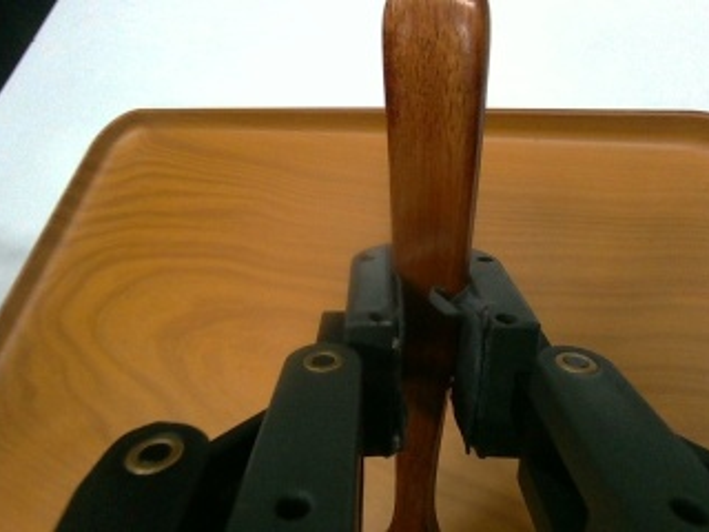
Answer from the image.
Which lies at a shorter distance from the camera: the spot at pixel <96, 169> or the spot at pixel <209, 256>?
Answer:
spot at pixel <209, 256>
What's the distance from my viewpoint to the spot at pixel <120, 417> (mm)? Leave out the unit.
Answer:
245
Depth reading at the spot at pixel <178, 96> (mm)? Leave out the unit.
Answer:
343
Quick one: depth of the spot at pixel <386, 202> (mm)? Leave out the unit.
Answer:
228
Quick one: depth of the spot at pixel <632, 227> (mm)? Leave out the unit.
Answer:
177
